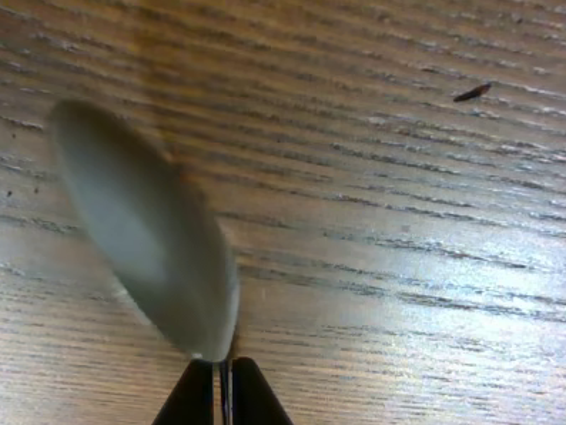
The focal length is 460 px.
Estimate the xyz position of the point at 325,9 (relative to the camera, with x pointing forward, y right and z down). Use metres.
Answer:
(0.066, 0.006, -0.028)

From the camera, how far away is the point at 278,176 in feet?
0.257

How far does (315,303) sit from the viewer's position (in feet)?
0.304

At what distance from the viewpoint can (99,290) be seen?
0.085 meters

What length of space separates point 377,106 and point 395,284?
0.036 metres

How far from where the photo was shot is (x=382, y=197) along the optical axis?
0.270ft

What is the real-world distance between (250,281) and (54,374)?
0.049 meters

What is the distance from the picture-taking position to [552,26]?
0.236ft

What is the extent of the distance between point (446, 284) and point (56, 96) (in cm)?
7.8

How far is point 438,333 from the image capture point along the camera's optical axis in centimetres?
10.0

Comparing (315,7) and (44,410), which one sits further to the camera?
(44,410)

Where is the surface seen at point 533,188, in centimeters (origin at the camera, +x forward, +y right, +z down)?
(8.5, 4.3, -0.4)

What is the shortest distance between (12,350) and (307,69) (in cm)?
8.1

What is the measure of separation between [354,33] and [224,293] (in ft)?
0.164

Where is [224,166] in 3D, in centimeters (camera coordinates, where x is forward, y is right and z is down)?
(7.6, -1.0, -0.8)

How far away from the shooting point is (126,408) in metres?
0.103

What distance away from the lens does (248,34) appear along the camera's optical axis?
0.066 m

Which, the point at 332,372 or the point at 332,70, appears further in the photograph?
the point at 332,372

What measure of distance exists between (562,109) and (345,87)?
1.38 inches

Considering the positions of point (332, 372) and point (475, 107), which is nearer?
point (475, 107)

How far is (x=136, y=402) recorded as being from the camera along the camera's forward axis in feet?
0.335
